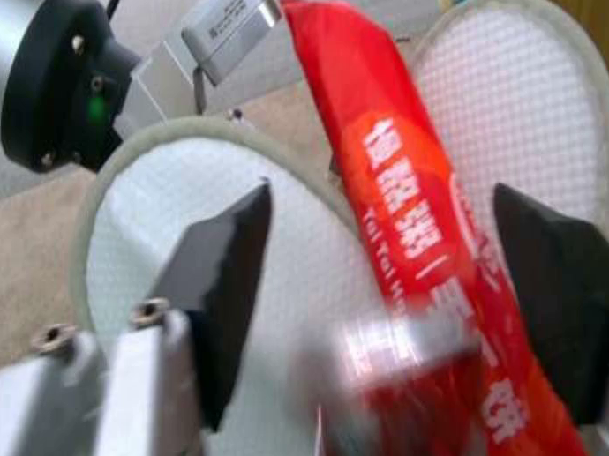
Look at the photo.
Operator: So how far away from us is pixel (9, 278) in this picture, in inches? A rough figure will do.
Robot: 33 in.
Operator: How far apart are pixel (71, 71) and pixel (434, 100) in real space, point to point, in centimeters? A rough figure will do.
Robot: 14 cm.
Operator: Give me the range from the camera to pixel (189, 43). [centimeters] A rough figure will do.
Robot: 18 cm.
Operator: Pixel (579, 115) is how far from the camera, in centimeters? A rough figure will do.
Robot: 13 cm.
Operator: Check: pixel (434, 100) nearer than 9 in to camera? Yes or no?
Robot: Yes.
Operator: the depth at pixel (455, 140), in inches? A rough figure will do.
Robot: 6 in.
